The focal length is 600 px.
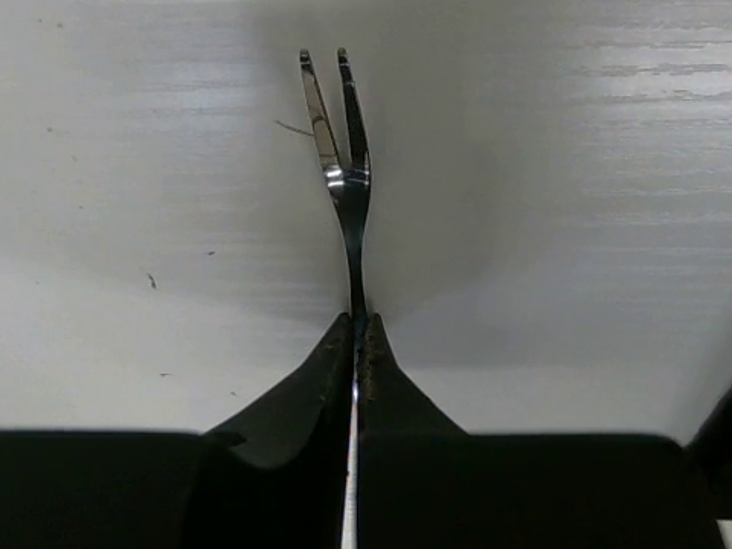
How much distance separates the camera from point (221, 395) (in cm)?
17.4

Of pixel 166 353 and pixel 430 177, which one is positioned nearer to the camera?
pixel 430 177

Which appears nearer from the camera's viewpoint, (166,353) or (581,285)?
(581,285)

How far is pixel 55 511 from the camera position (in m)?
0.032

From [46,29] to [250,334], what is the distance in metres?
0.082

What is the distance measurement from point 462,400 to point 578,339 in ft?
0.129

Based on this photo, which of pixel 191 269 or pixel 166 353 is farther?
pixel 166 353

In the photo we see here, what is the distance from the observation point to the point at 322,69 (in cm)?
10.2

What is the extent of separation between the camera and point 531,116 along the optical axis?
10.8 cm

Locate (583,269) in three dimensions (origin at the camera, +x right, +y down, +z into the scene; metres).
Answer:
(0.050, -0.001, 0.135)

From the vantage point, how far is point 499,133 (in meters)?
0.110

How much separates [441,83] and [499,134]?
0.016 metres

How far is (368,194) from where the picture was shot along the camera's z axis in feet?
0.391

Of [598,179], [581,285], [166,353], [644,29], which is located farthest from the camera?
[166,353]

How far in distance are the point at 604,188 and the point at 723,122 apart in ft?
0.078

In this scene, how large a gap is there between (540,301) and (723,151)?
51 millimetres

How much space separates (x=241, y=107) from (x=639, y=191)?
0.262 feet

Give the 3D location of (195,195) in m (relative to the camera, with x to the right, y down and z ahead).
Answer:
(-0.034, -0.016, 0.122)

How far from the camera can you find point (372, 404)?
0.090 metres

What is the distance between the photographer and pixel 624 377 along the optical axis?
16.5cm

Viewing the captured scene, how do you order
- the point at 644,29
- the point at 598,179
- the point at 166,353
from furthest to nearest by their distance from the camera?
the point at 166,353, the point at 598,179, the point at 644,29

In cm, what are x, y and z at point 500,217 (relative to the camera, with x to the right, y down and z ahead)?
(2.8, -1.2, 12.5)

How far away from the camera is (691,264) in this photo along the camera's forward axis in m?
0.134
